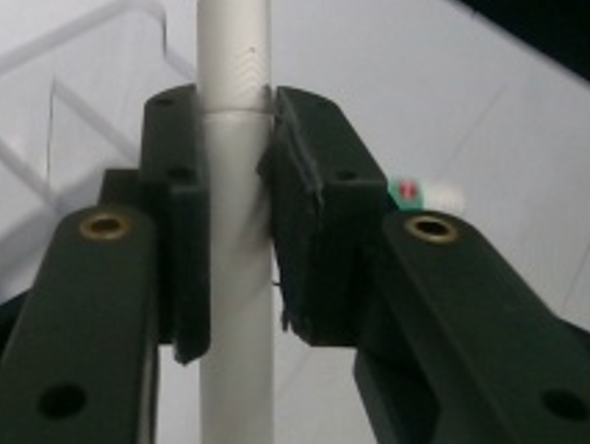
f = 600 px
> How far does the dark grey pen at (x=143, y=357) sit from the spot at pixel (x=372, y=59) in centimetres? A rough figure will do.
There isn't a dark grey pen in this view.
> What is the distance between the camera and the spot at pixel (x=441, y=292) in centimetres? A rough figure will do.
Its depth is about 7 centimetres.
> Estimate how far from the lens the spot at pixel (x=497, y=289) is. In centimetres, please. A rough figure will do.
Estimated at 7 centimetres.
> Give a pixel on a white pen, and its distance along the optical axis in centimetres.
(x=234, y=142), 10 centimetres
